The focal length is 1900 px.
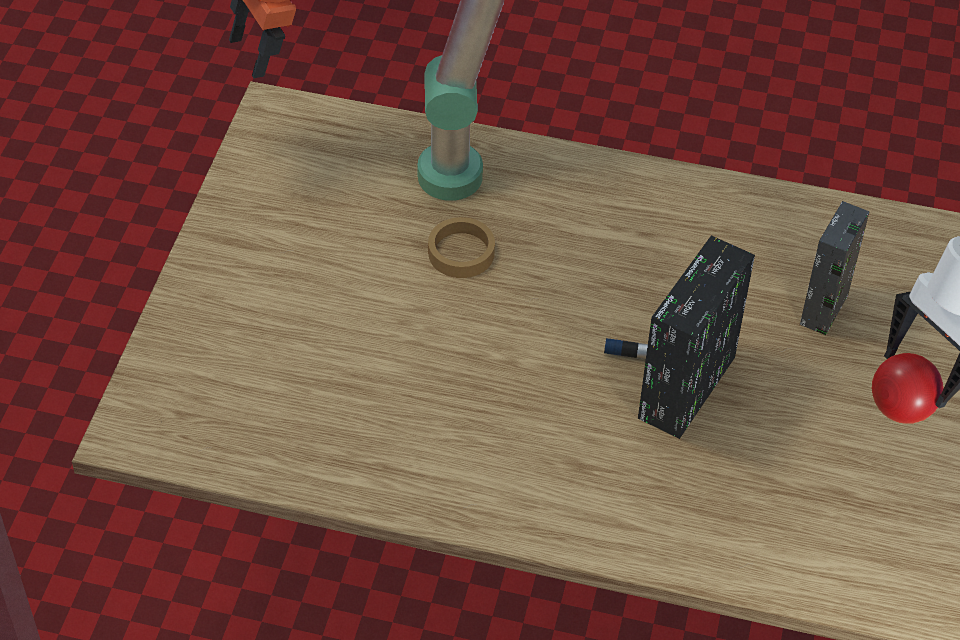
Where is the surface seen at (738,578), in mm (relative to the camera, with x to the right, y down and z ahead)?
(322, 322, 2360)

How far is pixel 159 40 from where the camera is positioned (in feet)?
14.240

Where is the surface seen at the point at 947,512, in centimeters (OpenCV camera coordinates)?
(59.9, 24.7, 242.9)

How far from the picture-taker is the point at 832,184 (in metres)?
4.086

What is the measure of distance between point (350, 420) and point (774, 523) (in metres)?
0.568

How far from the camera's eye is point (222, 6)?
4.418m

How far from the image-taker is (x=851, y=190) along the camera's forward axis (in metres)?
4.075

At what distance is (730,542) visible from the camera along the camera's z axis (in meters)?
2.394

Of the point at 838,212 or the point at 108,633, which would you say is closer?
the point at 838,212

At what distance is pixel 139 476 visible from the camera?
2445 millimetres

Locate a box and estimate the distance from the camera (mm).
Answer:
[834, 267], 2510 mm

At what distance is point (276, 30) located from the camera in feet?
8.225

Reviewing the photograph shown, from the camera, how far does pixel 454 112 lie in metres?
2.632

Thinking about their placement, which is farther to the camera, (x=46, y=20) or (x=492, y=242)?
(x=46, y=20)

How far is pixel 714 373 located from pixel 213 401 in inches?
26.24

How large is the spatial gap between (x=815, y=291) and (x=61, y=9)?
2.427 metres

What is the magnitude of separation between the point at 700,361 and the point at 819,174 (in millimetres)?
1795

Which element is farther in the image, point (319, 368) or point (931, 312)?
point (319, 368)
